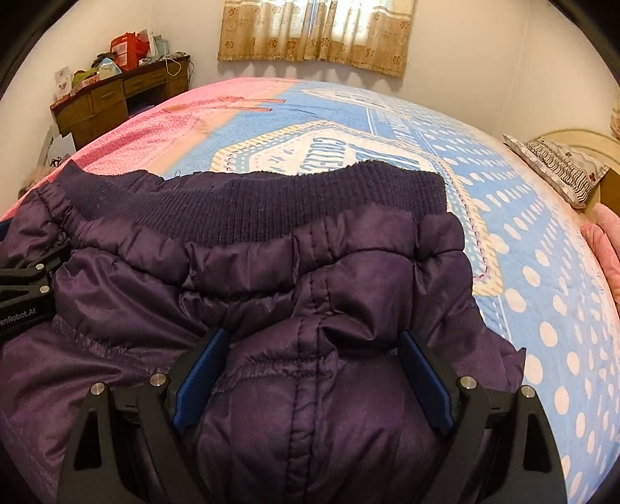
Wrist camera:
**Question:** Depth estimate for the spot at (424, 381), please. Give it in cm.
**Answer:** 7.0 centimeters

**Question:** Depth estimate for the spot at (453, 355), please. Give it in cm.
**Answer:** 8.8 centimeters

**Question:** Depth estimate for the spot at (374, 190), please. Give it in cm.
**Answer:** 10.4 centimeters

